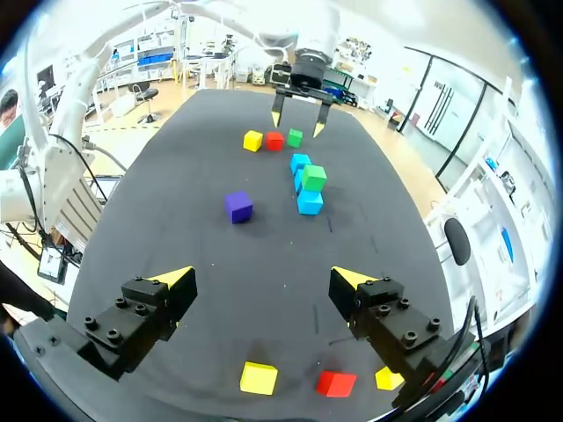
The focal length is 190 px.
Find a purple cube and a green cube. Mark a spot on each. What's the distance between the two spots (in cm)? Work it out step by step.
Purple cube: pixel (237, 202), depth ≈ 24.7 cm
Green cube: pixel (313, 180), depth ≈ 26.9 cm
Gap across the image ≈ 11.3 cm
Depth gap = 26.9 - 24.7 = 2.2 cm
Distance = √(gap across the image² + depth gap²) = √(11.3² + 2.2²) = 11.5 cm
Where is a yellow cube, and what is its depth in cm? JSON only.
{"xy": [252, 138], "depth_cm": 35.9}
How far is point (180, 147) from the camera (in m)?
0.351
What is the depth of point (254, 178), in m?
0.327
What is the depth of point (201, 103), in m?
0.519
